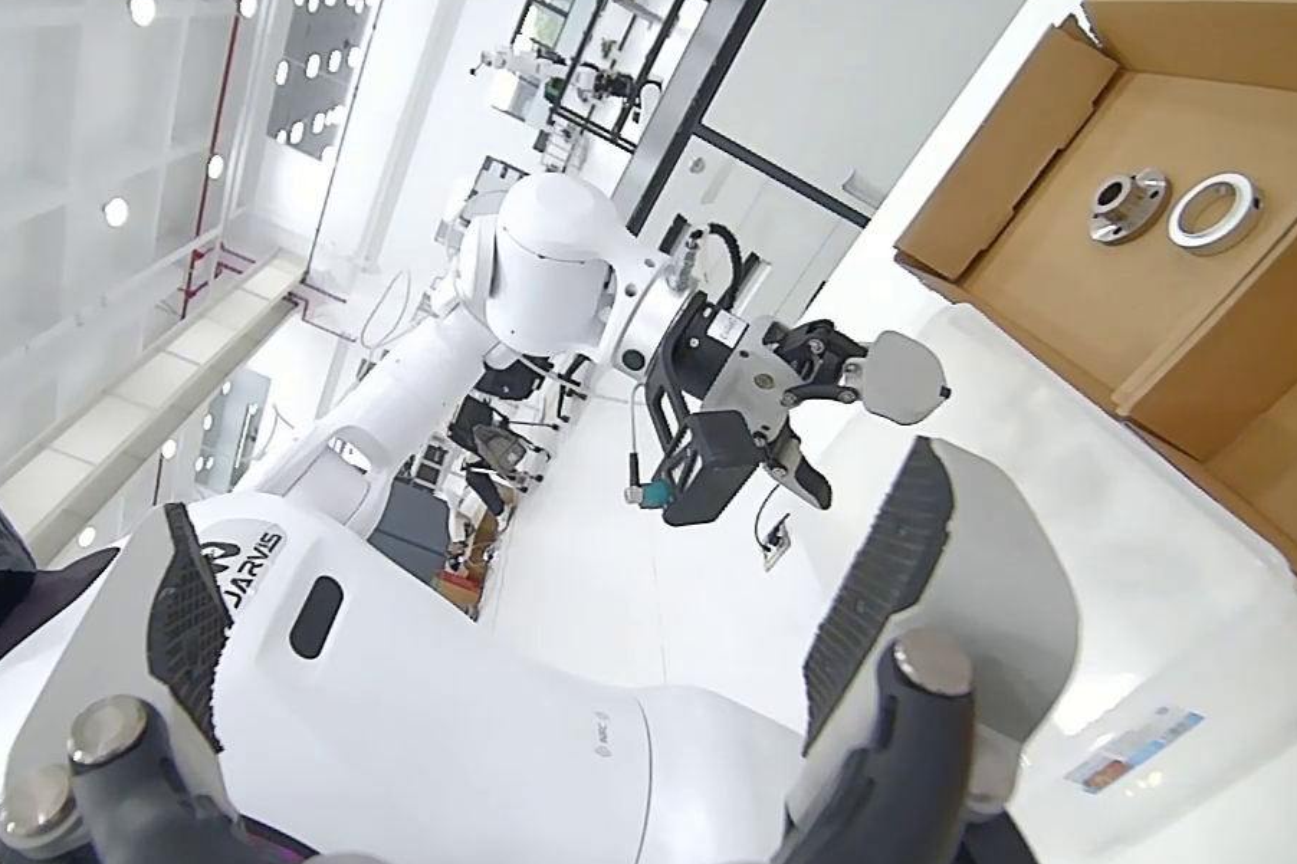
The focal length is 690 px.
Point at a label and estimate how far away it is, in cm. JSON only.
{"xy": [1130, 748], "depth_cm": 33.7}
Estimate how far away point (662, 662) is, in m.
2.65
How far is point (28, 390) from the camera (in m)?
5.53
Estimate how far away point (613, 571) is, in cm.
353.2
